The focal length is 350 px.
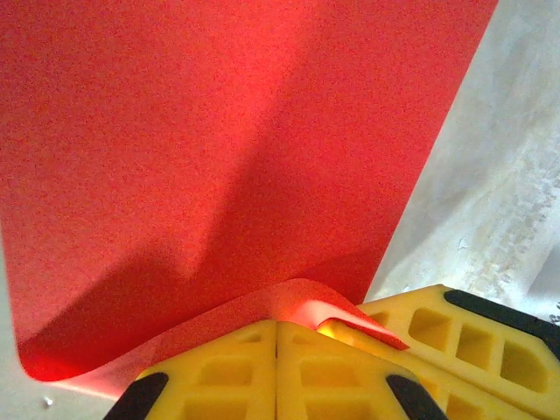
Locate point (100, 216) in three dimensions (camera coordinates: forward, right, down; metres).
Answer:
(0.051, -0.026, 0.001)

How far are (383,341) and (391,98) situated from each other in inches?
2.54

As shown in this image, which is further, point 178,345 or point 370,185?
point 370,185

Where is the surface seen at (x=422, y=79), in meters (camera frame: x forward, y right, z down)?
(0.092, 0.040, -0.036)

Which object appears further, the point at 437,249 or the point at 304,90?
the point at 437,249

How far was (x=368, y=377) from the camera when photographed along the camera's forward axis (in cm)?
6.3

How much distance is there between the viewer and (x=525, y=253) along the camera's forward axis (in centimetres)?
34.4

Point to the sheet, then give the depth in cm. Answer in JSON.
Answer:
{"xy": [219, 157], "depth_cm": 6.0}

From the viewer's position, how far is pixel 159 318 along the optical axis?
6.7cm

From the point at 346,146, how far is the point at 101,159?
2.14 inches

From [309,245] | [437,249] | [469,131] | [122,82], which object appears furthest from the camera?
[437,249]

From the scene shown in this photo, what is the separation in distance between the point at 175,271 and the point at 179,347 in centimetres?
1.8

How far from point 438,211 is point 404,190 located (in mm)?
39

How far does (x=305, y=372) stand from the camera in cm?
7.1

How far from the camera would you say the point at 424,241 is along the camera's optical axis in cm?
14.5

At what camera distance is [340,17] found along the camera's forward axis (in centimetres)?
6.4

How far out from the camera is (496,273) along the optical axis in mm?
285

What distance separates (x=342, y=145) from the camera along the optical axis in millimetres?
81
